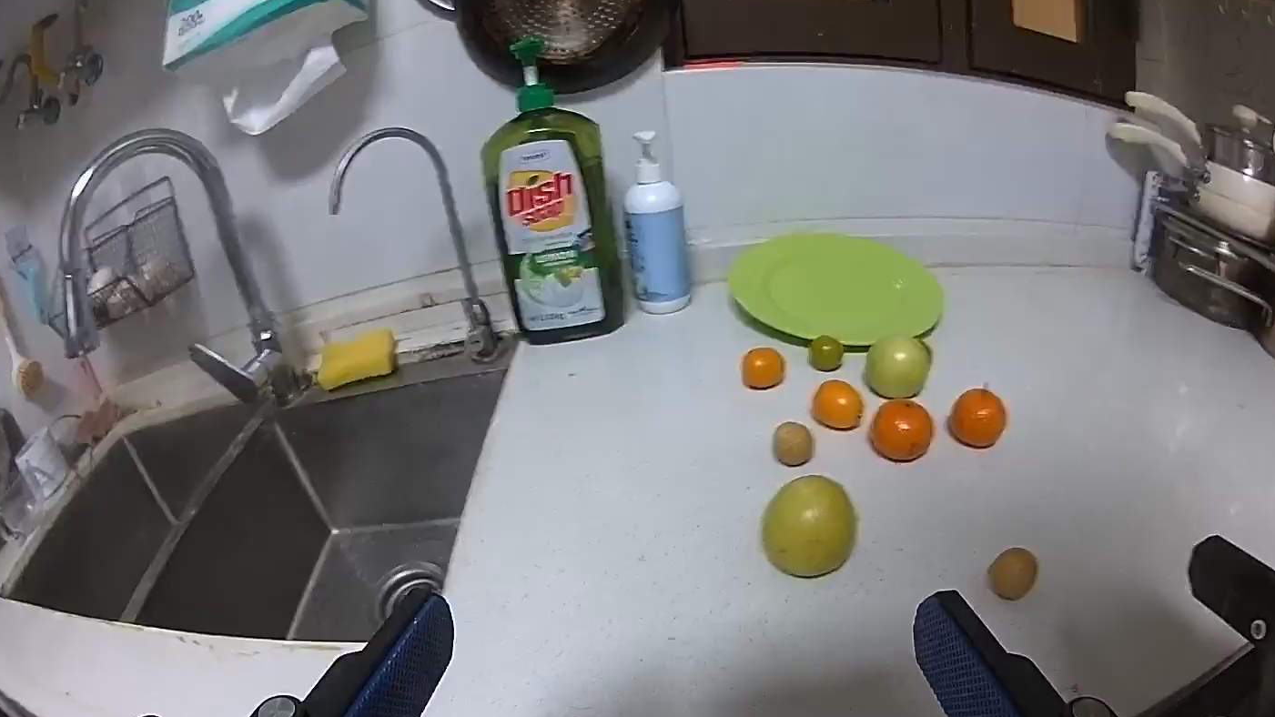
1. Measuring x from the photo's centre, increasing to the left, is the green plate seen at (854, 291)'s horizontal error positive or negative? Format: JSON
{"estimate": "negative"}
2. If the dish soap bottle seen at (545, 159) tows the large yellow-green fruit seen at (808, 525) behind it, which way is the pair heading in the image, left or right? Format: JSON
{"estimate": "left"}
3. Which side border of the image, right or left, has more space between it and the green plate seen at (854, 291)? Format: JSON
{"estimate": "left"}
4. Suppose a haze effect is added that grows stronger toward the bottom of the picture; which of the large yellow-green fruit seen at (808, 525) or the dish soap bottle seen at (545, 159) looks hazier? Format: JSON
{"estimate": "the large yellow-green fruit"}
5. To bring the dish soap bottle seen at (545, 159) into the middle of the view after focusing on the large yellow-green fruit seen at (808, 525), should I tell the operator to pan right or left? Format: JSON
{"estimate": "left"}
